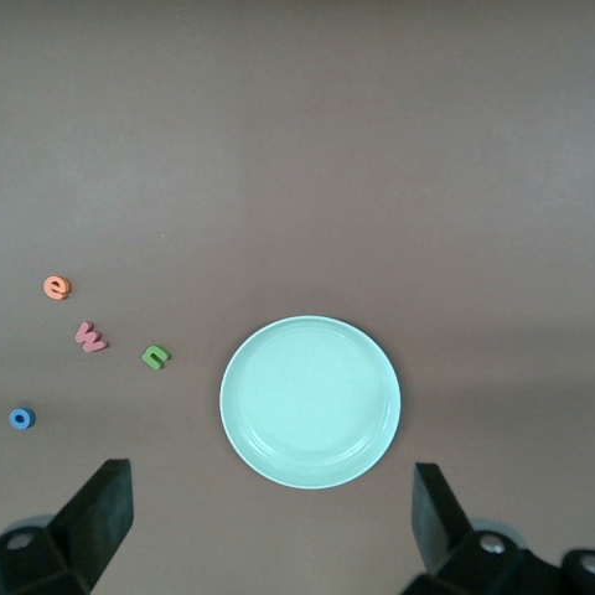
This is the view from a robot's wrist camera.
What does the blue plate @ x=311, y=396 measure across? Tell me briefly.
Something like 0.20 m.

